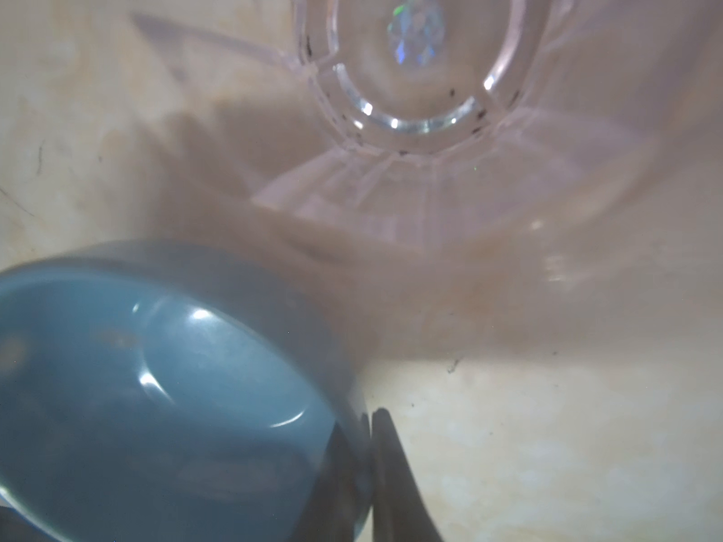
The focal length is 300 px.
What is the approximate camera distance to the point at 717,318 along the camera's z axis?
3.25 inches

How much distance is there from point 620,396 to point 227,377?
0.141 meters

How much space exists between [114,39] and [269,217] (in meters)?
0.069

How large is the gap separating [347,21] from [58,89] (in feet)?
0.346

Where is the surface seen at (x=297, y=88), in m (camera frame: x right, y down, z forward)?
(-0.018, -0.049, 0.085)

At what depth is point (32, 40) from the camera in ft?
0.326

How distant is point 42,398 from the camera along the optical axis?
10.1 centimetres

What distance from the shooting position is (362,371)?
0.121 m

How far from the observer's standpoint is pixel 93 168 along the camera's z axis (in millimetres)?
114

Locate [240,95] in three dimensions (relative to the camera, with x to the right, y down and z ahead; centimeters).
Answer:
(-3.7, -5.0, 9.0)

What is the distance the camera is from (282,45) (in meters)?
0.082

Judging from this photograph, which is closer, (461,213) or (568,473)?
(461,213)

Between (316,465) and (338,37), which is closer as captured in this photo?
(338,37)

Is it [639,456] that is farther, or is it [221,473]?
[221,473]

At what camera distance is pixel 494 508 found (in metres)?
0.134

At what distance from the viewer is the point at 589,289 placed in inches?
3.46

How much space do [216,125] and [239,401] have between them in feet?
0.326
